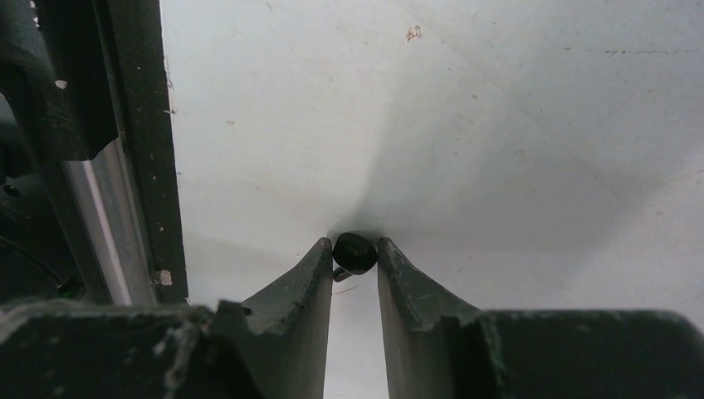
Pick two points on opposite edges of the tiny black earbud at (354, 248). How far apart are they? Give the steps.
Physical span ≈ 1.7 cm
Opposite edges: (354, 233), (355, 275)
Span in the image = √((355 − 354)² + (275 − 233)²) = 42 px
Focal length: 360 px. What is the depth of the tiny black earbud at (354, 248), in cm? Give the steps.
Distance = focal length × physical span ÷ span in the image = 360 × 1.7 ÷ 42 = 14.6 cm
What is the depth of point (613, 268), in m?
0.145
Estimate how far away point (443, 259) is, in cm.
15.3
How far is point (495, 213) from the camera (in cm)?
13.4
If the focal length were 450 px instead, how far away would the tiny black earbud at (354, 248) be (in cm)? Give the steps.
Distance = focal length × physical span ÷ span in the image = 450 × 1.7 ÷ 42 = 18.2 cm
